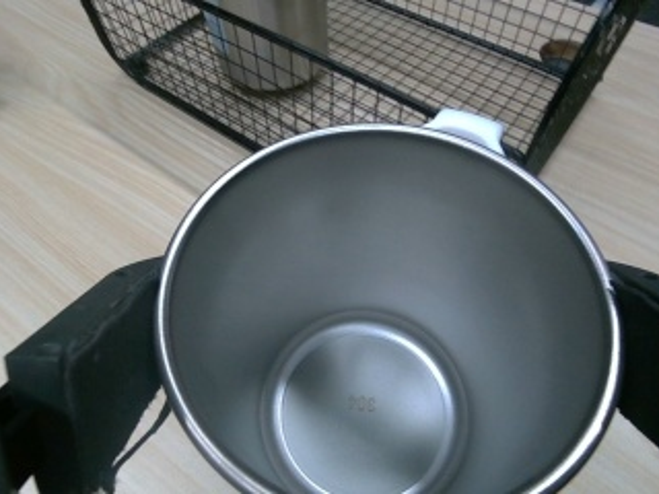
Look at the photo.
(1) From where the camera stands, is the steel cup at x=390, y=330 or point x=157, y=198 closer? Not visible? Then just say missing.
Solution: steel cup at x=390, y=330
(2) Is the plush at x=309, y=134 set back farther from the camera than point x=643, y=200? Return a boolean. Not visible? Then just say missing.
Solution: missing
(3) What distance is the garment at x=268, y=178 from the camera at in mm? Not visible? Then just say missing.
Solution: missing
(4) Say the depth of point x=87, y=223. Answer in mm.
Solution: 289
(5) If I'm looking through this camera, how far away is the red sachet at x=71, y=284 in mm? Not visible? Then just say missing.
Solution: missing
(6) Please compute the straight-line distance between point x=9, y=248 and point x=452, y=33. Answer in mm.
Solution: 374
